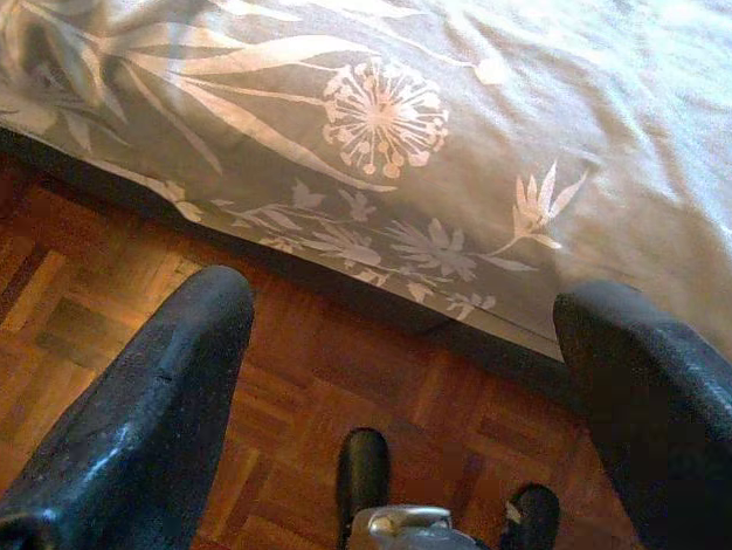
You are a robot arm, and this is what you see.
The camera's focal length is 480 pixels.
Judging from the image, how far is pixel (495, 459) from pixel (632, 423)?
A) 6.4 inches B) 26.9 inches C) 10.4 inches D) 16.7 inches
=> B
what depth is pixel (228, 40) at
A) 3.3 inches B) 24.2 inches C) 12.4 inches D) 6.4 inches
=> C
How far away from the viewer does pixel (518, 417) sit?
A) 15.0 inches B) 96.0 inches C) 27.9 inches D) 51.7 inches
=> C
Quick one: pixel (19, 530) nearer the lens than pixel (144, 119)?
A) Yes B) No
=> A
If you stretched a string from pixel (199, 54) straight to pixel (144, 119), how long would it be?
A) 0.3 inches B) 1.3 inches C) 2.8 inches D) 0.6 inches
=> C
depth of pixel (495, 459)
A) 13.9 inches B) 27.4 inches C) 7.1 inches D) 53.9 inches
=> B
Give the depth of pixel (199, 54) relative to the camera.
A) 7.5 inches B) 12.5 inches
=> B
